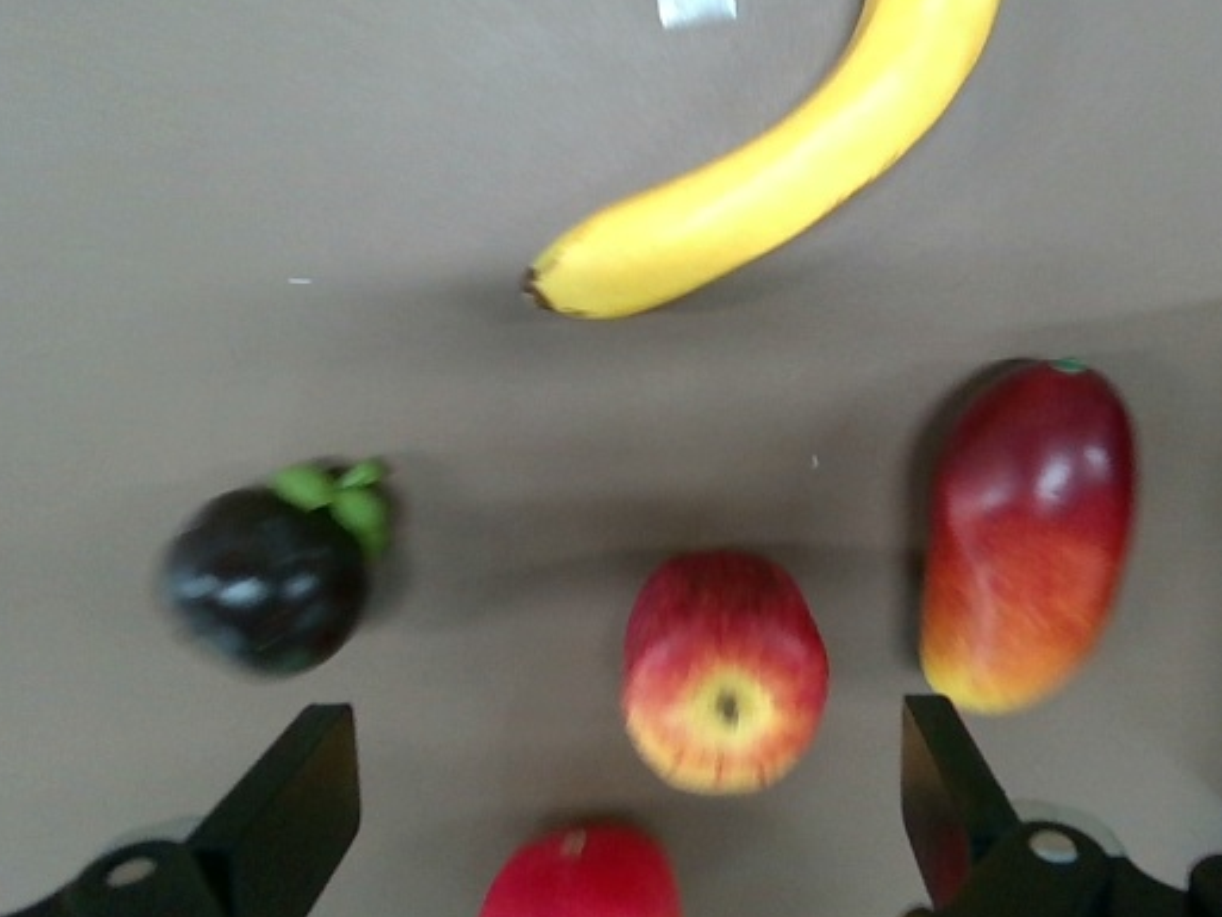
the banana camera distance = 261 millimeters
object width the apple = 63 millimeters
